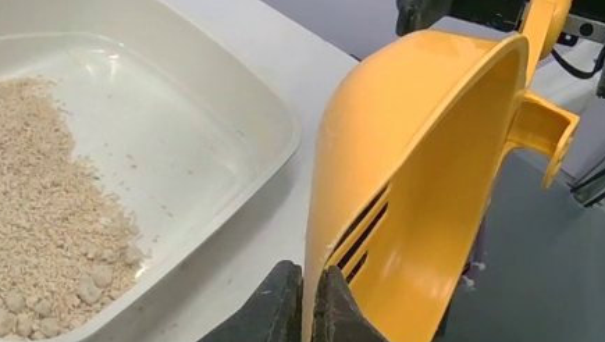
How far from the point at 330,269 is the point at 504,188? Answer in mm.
702 millimeters.

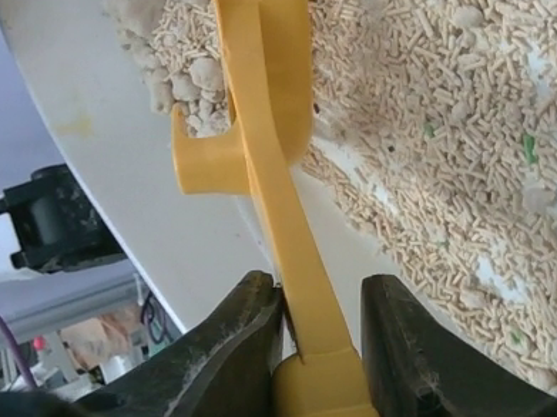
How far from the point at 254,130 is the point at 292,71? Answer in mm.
36 millimeters.

